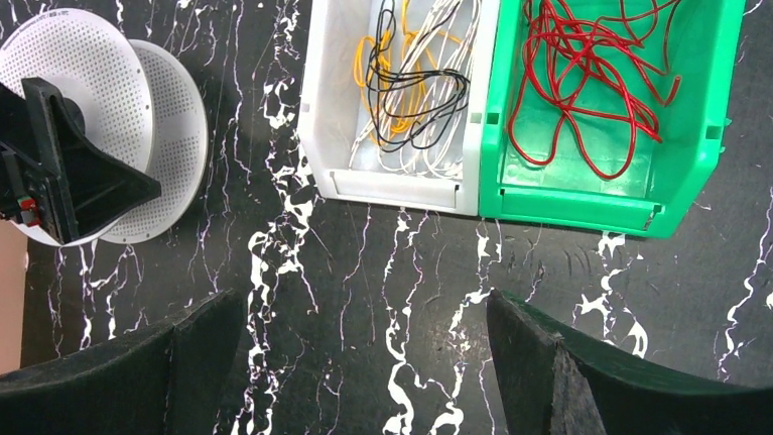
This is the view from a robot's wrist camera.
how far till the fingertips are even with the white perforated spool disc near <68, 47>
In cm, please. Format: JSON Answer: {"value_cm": 27.9}
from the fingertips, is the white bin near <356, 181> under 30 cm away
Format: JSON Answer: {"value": true}
